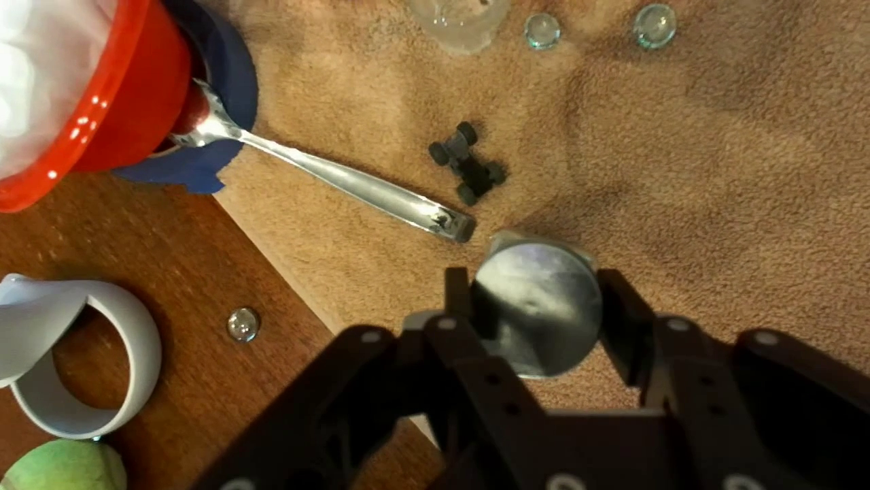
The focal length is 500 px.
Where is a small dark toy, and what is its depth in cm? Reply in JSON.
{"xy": [451, 152], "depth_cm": 26.8}
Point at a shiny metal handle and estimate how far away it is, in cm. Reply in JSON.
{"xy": [394, 199], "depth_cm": 27.8}
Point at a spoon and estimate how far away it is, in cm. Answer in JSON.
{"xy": [206, 126], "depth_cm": 27.6}
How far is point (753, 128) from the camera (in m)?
0.250
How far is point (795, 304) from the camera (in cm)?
25.0
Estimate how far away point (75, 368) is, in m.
0.330
